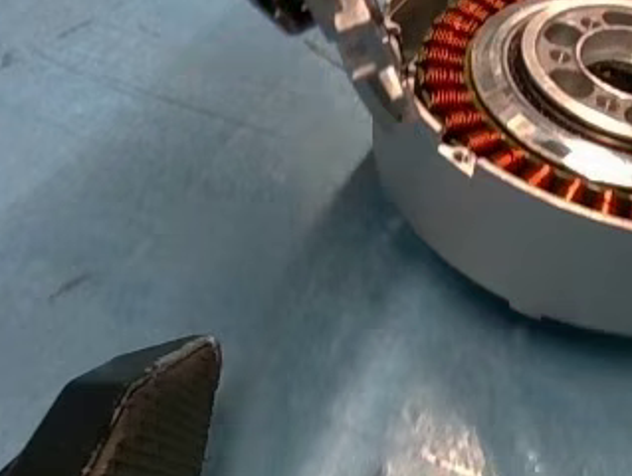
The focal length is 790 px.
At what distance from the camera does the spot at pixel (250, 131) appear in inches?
6.6 inches
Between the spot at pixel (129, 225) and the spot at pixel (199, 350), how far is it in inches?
2.2 inches
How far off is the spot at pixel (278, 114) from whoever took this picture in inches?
6.8 inches
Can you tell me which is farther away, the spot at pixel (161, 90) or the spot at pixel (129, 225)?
the spot at pixel (161, 90)
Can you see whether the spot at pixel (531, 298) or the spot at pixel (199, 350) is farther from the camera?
the spot at pixel (531, 298)
